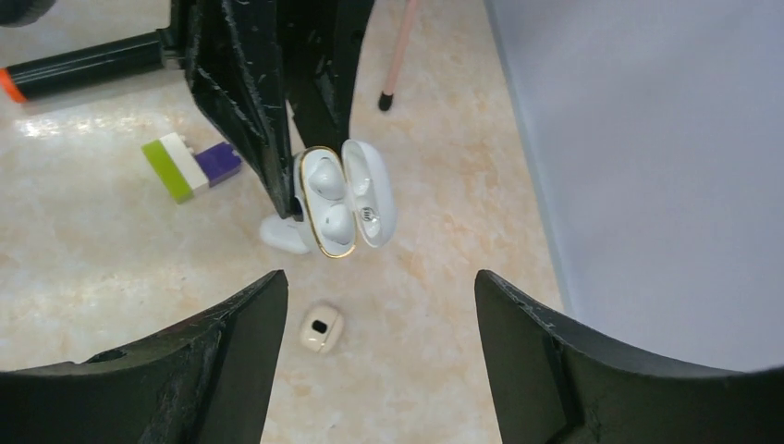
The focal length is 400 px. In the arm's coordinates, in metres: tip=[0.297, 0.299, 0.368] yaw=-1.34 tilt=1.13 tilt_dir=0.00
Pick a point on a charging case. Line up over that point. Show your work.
Charging case: pixel (341, 185)
Spot straight below the gripper: (256, 300)
Error right in the image ≈ -0.007 m (as if seen from straight overhead; perspective puts the point's pixel right of the landing spot)
Error up in the image ≈ 0.045 m
Image right, in the arm's axes = (cos(yaw), sin(yaw)) = (cos(-1.34), sin(-1.34)) = (0.229, -0.973)
Image up, in the arm's axes = (-sin(yaw), cos(yaw)) = (0.973, 0.229)
Move = error right × image right + error up × image up = -0.007 × (0.229, -0.973) + 0.045 × (0.973, 0.229) = (0.042, 0.017) m
New position = tip + move = (0.297, 0.299) + (0.042, 0.017) = (0.339, 0.316) m
Distance to move = √(0.042² + 0.017²) = 0.045 m
Lined up before moving (within 0.02 m)? 0.045 ≥ 0.02, so no
